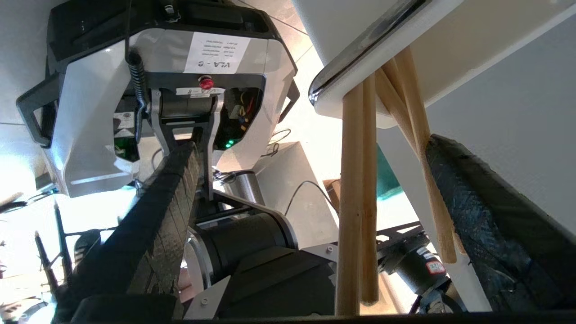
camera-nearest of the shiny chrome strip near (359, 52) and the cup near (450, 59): shiny chrome strip
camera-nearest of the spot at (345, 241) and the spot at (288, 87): spot at (345, 241)
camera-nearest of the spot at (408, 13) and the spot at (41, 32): spot at (408, 13)
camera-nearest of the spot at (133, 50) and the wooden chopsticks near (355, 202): wooden chopsticks near (355, 202)
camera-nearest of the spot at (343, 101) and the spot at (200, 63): spot at (343, 101)
